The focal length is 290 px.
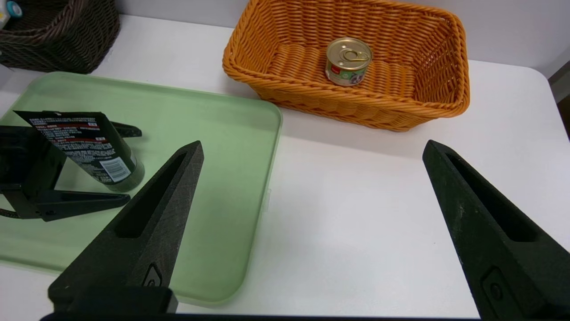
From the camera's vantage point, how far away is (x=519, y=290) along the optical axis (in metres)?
0.066

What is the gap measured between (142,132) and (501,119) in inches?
20.19

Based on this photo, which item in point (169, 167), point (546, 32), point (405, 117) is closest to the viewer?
point (169, 167)

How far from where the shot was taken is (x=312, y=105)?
1.286 ft

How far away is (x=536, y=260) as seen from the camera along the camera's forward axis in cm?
6.7

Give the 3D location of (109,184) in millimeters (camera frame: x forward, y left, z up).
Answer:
(332, 206, -25)

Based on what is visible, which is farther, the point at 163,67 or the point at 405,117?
the point at 163,67

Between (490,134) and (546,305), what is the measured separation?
42.7 cm

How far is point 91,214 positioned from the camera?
0.340 m

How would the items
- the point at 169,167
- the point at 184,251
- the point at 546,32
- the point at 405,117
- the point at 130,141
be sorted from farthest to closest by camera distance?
the point at 546,32
the point at 130,141
the point at 405,117
the point at 184,251
the point at 169,167

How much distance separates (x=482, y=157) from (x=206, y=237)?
1.229 feet

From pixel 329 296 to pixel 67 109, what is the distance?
0.438 meters

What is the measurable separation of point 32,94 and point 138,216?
49.2 centimetres

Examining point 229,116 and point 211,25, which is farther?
point 211,25

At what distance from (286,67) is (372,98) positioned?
17.7 cm

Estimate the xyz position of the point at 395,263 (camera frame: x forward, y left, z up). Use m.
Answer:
(0.319, -0.120, -0.112)

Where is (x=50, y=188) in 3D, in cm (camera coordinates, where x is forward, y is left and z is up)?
(30.3, 25.1, -2.7)

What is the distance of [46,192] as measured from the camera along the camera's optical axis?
0.291 meters

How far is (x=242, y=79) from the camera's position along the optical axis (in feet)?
1.116

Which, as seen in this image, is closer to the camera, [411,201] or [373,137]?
[411,201]

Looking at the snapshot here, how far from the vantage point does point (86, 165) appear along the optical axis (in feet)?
0.999

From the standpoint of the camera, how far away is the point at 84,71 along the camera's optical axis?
44.6cm

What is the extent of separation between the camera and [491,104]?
438 millimetres
